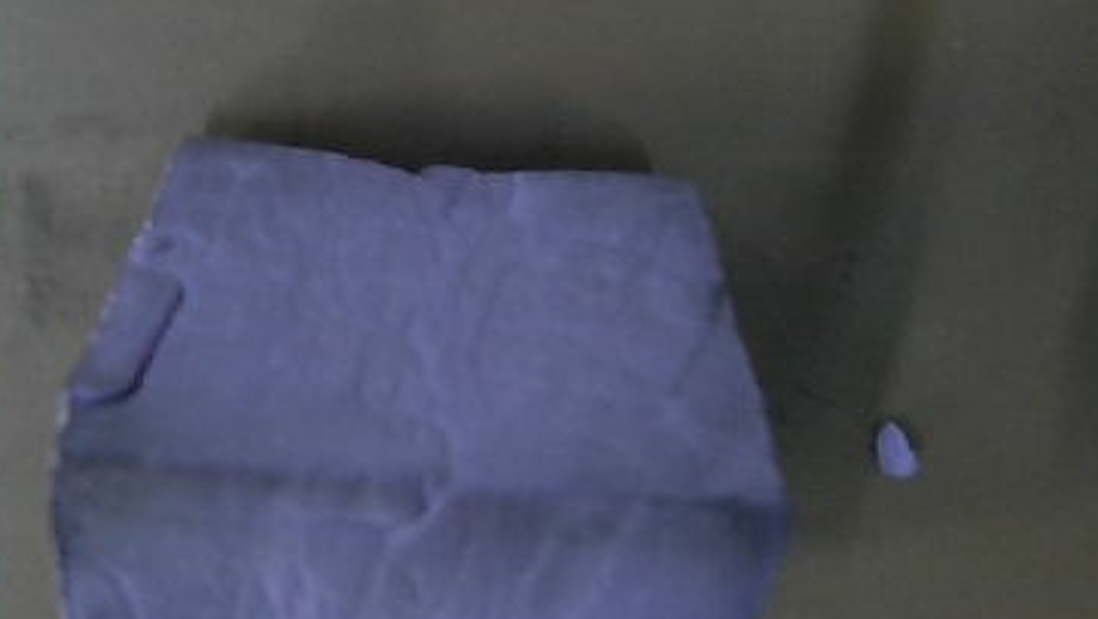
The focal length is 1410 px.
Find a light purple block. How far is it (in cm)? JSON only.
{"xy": [419, 486], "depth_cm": 11.3}
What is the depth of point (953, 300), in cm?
17.7
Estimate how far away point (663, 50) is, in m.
0.165
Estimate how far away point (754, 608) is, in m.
0.116
